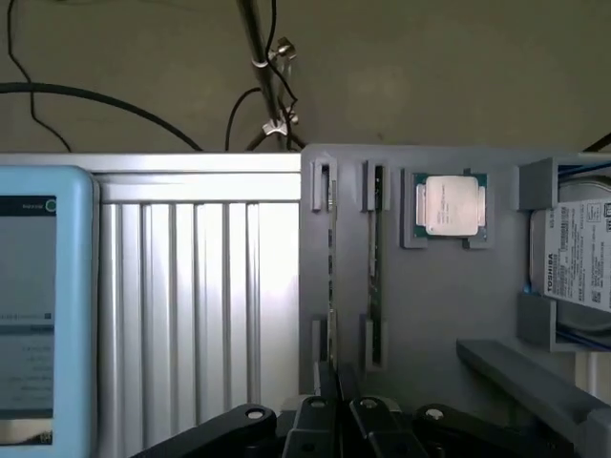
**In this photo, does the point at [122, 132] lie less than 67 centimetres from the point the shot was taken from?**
nope

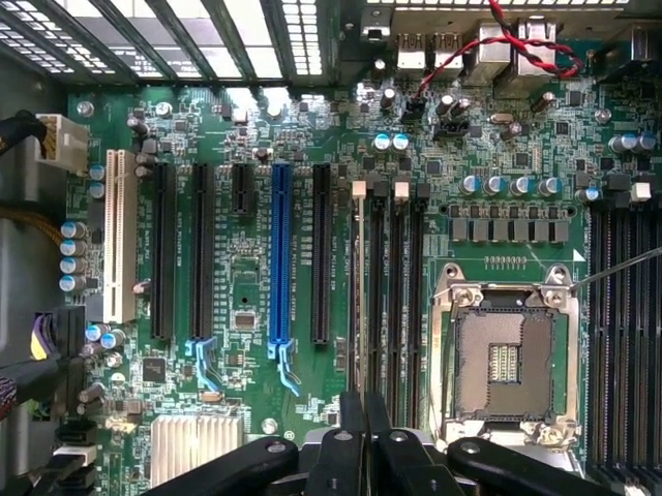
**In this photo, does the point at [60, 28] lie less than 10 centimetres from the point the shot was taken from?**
nope

